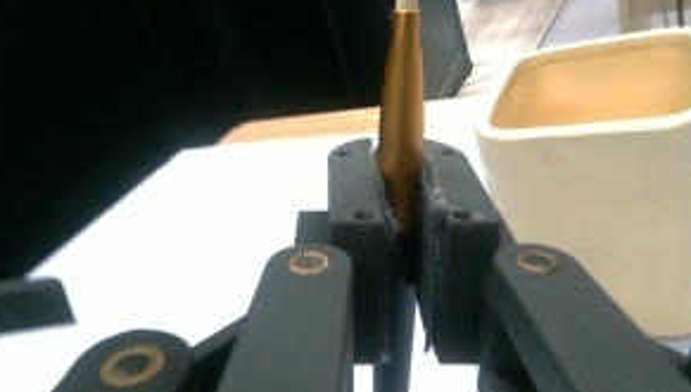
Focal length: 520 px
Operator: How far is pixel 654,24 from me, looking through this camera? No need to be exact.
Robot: Roughly 1359 mm
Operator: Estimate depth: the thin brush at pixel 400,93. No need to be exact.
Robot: Roughly 96 mm
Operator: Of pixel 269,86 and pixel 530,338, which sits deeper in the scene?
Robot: Pixel 269,86
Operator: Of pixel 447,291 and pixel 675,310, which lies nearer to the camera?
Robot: Pixel 447,291
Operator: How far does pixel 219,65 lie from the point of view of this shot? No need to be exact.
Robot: Roughly 1538 mm
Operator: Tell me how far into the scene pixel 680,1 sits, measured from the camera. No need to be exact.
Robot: Roughly 1273 mm
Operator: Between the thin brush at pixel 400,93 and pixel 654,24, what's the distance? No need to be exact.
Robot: Roughly 1566 mm
